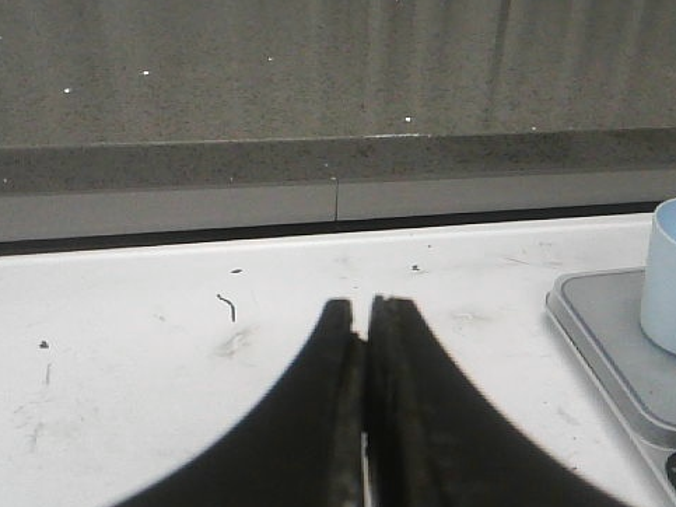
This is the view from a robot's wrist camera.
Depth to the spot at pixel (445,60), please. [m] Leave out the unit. 0.720
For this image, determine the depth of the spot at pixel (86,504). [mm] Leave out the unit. 389
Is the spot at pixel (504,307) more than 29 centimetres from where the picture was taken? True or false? true
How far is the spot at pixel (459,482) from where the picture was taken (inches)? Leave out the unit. 2.7
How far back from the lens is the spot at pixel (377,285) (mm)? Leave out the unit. 551
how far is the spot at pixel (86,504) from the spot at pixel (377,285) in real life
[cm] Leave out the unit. 25.5
